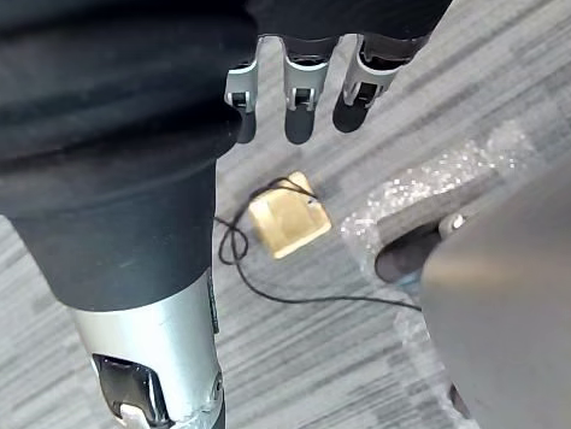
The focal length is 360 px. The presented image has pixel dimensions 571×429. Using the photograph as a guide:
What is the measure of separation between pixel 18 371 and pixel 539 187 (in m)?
0.95

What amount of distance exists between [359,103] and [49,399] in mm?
874

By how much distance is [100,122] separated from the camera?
38 millimetres

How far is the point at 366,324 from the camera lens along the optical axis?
0.60 meters

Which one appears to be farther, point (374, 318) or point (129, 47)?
point (374, 318)

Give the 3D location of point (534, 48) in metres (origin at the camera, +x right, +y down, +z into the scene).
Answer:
(0.374, -0.252, 0.606)

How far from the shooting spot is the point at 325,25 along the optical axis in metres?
0.06

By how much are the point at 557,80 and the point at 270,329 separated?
58.6 cm

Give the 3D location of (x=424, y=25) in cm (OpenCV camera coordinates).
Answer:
(2.6, -3.6, 7.5)

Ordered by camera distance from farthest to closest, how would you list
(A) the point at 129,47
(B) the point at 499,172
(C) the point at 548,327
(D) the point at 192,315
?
(B) the point at 499,172, (C) the point at 548,327, (D) the point at 192,315, (A) the point at 129,47

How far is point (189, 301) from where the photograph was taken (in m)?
0.06

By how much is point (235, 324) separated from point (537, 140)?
55.6cm

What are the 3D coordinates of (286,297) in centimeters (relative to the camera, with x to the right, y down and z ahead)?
(0.0, 14.2, 62.9)

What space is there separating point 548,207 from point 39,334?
882mm

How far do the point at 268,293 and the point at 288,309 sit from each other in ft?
0.14

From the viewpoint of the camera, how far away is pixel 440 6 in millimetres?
69

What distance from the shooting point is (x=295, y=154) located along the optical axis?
660 millimetres

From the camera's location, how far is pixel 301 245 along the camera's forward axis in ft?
2.06

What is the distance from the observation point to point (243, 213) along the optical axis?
2.167 ft

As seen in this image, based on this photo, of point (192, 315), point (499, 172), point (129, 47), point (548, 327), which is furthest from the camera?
point (499, 172)

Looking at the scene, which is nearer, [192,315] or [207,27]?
[207,27]

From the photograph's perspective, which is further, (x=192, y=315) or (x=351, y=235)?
(x=351, y=235)

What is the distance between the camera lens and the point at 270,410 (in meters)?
0.63
